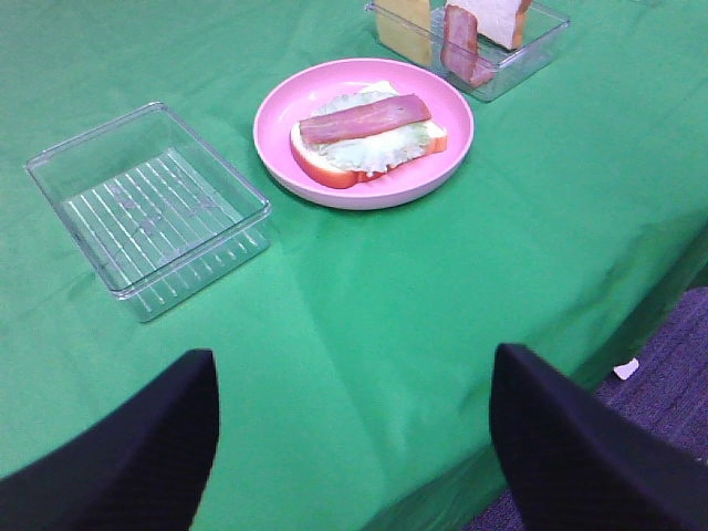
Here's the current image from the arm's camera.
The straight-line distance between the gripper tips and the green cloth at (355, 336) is 28.9 cm.
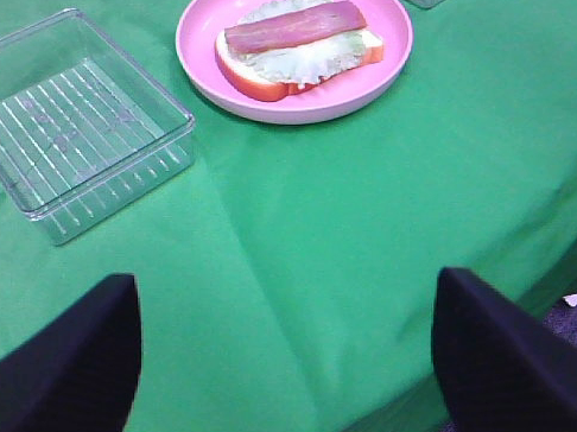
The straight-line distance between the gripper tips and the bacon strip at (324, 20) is 43.5 cm.
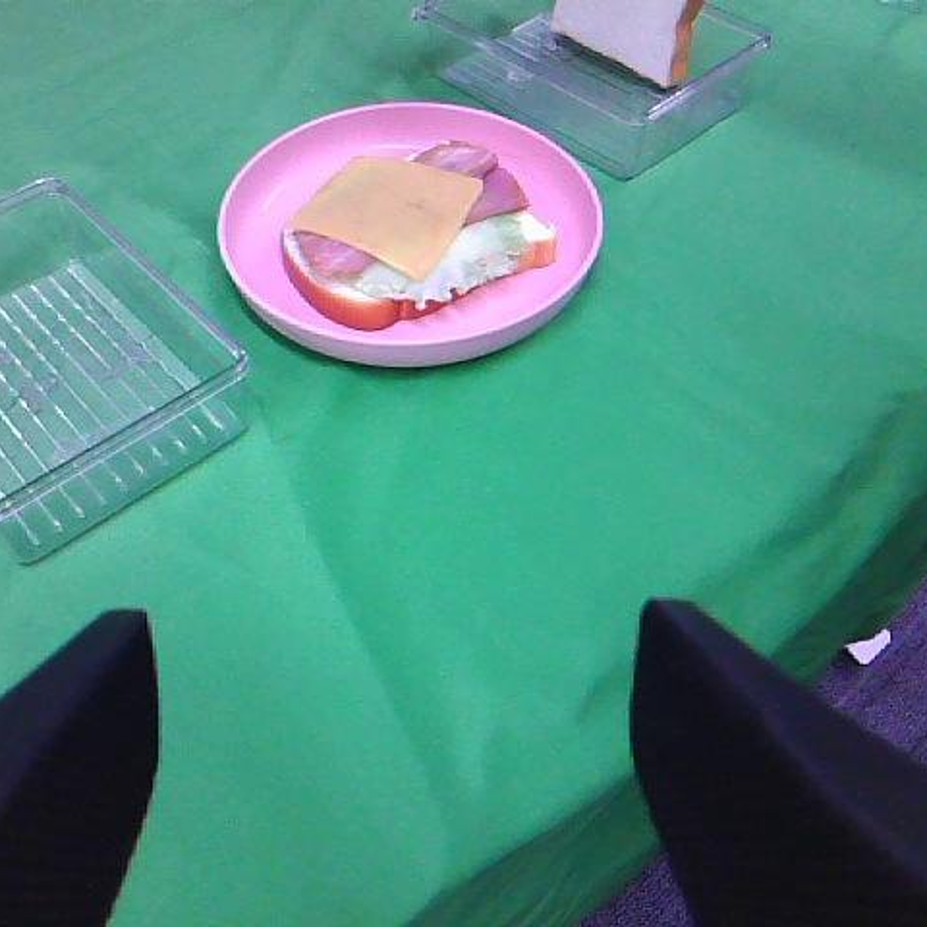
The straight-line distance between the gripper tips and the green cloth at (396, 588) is 28.9 cm.
